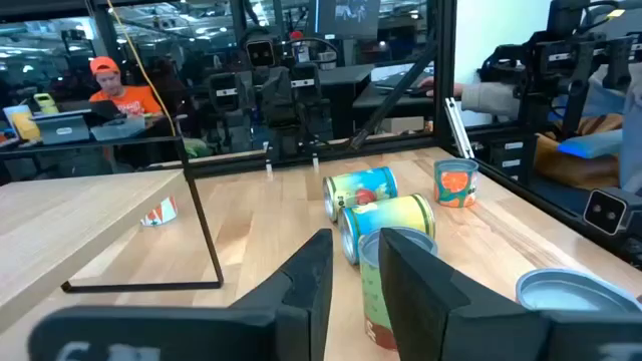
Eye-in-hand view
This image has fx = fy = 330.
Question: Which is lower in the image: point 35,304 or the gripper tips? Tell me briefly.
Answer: In the image, point 35,304 appears lower than the gripper tips.

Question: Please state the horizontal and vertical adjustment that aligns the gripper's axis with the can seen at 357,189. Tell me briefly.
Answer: It's 3.7 centimetres to the right and 11.0 centimetres down.

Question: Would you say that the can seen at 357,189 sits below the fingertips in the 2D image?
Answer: No.

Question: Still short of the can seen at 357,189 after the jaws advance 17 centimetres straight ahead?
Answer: Yes.

